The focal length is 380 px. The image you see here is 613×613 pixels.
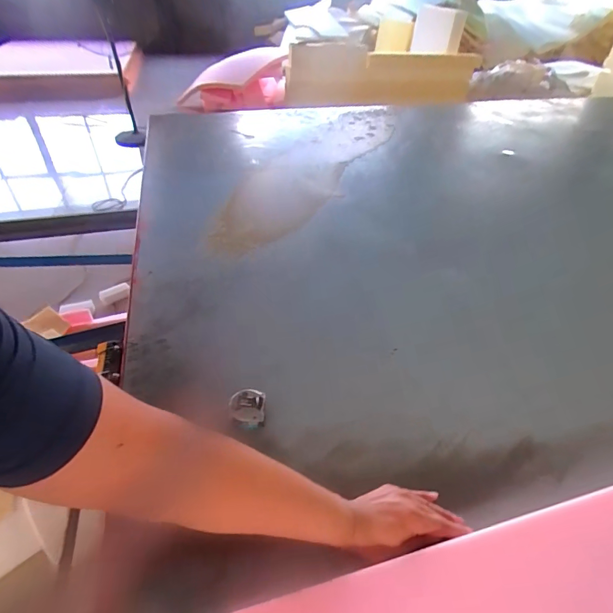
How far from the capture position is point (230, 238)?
3.404ft

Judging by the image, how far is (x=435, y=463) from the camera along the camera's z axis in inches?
22.46

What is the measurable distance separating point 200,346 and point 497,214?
142.0 centimetres

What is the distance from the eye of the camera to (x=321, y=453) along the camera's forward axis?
56.6cm

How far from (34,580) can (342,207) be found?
128.3 centimetres

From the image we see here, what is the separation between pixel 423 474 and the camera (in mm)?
560

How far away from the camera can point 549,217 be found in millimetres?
1564

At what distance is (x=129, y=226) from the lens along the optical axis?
1349 millimetres

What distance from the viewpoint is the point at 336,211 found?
1.014 m

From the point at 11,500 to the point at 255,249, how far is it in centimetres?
96.8

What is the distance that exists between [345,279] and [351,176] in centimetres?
43.5

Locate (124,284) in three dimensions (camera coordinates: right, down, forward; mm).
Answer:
(-872, -107, 1820)

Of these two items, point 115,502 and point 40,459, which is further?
point 115,502

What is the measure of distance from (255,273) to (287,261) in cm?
10.1

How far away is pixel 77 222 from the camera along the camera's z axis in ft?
4.567

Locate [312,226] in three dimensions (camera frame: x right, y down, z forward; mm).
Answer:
(16, -219, 1039)

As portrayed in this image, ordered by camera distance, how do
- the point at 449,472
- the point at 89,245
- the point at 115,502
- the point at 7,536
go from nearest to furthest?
the point at 115,502
the point at 449,472
the point at 7,536
the point at 89,245

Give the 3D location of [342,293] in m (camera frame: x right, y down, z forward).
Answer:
(0.111, -0.042, 1.190)

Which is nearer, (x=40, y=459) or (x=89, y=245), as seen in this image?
(x=40, y=459)

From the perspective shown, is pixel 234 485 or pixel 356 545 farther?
pixel 356 545

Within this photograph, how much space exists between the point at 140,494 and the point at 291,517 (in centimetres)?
16.9

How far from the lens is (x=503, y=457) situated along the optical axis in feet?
1.876

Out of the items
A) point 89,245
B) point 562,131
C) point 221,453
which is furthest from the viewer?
point 562,131
